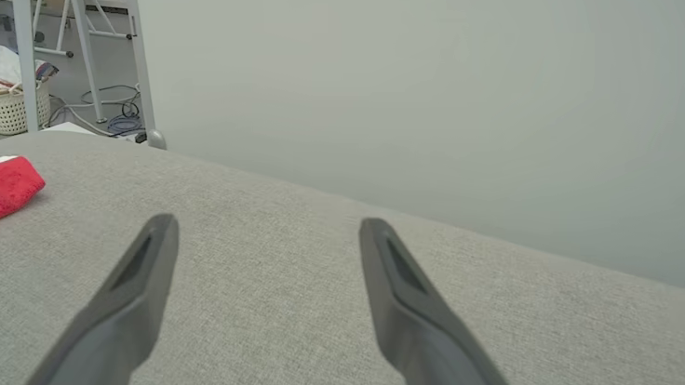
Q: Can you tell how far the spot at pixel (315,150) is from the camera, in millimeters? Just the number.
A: 713
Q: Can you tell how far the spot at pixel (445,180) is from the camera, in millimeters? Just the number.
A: 656
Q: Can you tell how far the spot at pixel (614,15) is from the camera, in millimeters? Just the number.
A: 502
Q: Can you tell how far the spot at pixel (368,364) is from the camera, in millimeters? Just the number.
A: 283
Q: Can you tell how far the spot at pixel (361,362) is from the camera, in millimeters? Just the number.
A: 284
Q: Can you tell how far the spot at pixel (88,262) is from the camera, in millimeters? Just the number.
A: 329
